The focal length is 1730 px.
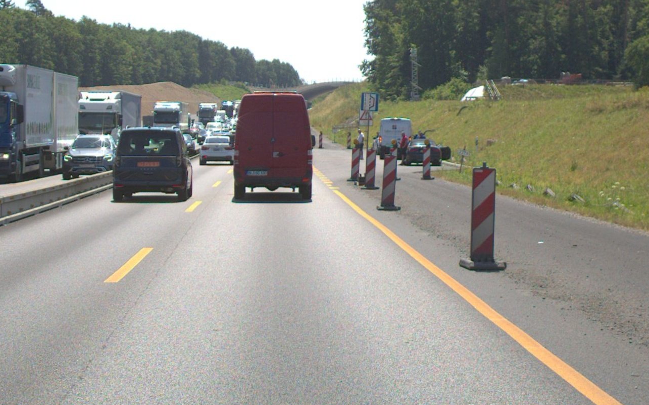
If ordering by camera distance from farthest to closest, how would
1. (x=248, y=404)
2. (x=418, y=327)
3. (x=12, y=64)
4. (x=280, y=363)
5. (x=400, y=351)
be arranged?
(x=12, y=64) > (x=418, y=327) > (x=400, y=351) > (x=280, y=363) > (x=248, y=404)

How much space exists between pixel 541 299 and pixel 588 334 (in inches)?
119

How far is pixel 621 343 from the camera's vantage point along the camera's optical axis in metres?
13.4

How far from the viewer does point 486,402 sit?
408 inches

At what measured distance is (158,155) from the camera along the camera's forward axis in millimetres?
40897

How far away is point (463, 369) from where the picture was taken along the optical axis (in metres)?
11.8

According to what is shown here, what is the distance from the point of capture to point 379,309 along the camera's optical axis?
1580 centimetres

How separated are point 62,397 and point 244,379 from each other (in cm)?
143

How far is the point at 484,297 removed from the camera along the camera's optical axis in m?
17.1

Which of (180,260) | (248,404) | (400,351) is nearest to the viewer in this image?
(248,404)

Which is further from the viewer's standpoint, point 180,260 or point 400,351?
point 180,260

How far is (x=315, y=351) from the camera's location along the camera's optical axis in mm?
12679

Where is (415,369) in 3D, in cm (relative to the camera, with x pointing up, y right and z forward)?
(-113, 61, 1179)

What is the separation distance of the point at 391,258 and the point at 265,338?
928cm

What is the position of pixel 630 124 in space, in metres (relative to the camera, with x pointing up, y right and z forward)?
(2.82, 11.06, 62.93)

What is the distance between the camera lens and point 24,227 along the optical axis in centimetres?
2967

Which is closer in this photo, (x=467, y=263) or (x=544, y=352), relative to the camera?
(x=544, y=352)

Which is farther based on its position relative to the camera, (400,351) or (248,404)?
(400,351)

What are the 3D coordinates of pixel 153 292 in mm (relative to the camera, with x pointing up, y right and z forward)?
(-901, -1710, 17313)

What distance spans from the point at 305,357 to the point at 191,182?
28597 millimetres

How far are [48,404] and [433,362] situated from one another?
10.3 ft

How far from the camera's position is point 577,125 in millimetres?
76081

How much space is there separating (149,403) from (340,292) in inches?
297
